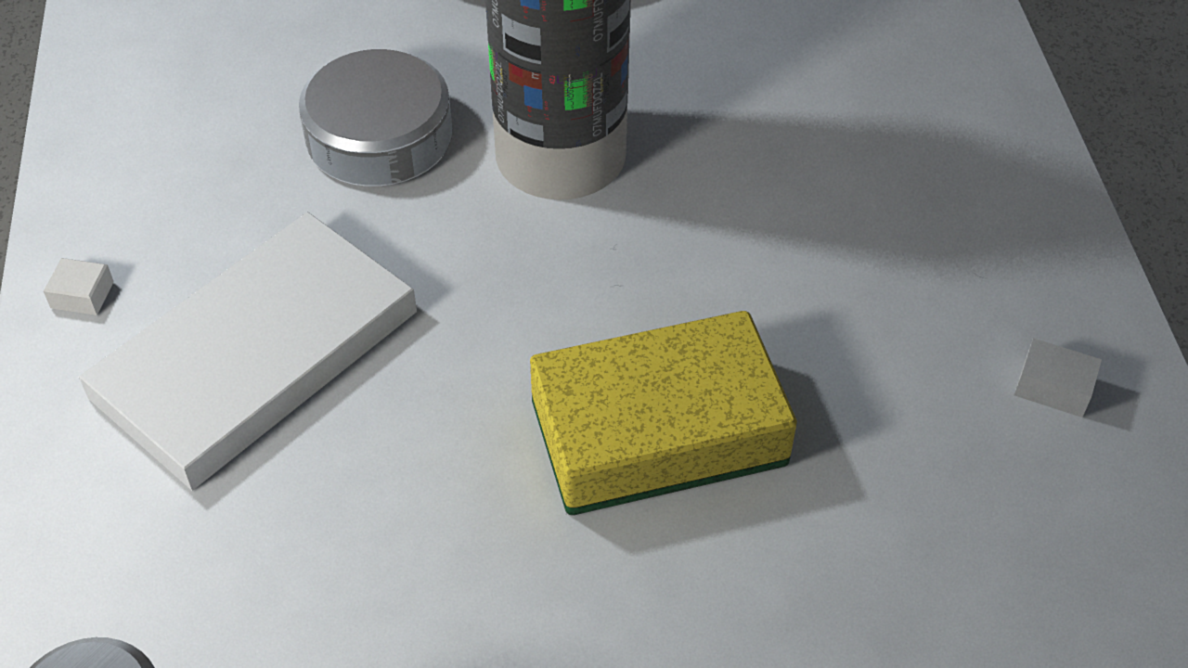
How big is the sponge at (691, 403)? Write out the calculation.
Real size ≈ 11.7 cm
Edge pixels: (543, 437), (780, 383)
Size in pixels = √((780 - 543)² + (437 - 383)²) = 243 px
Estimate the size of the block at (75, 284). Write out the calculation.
Real size ≈ 3.0 cm
Edge pixels: (49, 281), (108, 290)
Size in pixels = √((108 - 49)² + (290 - 281)²) = 60 px
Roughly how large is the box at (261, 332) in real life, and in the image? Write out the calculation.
Real size ≈ 15.3 cm
Edge pixels: (131, 436), (362, 252)
Size in pixels = √((362 - 131)² + (436 - 252)²) = 295 px
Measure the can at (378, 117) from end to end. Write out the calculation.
Real size ≈ 8.3 cm
Edge pixels: (302, 128), (449, 107)
Size in pixels = √((449 - 302)² + (128 - 107)²) = 148 px
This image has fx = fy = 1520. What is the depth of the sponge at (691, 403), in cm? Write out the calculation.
Distance = focal length · real size / size in pixels = 1520 · 11.7 / 243 = 73.2 cm
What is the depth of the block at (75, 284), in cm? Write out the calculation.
Distance = focal length · real size / size in pixels = 1520 · 3.0 / 60 = 76.0 cm
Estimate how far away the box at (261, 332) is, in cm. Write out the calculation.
Distance = focal length · real size / size in pixels = 1520 · 15.3 / 295 = 78.8 cm
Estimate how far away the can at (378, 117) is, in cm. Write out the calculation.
Distance = focal length · real size / size in pixels = 1520 · 8.3 / 148 = 85.2 cm
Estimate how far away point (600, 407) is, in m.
0.721
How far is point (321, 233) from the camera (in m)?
0.812
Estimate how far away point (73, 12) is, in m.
0.956
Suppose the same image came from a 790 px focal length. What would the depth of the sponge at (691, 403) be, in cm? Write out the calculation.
Distance = focal length · real size / size in pixels = 790 · 11.7 / 243 = 38.0 cm
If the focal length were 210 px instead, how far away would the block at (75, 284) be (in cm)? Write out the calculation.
Distance = focal length · real size / size in pixels = 210 · 3.0 / 60 = 10.5 cm
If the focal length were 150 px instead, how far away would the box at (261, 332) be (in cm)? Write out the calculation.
Distance = focal length · real size / size in pixels = 150 · 15.3 / 295 = 7.8 cm
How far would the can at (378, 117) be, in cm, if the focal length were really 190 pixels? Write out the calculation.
Distance = focal length · real size / size in pixels = 190 · 8.3 / 148 = 10.7 cm
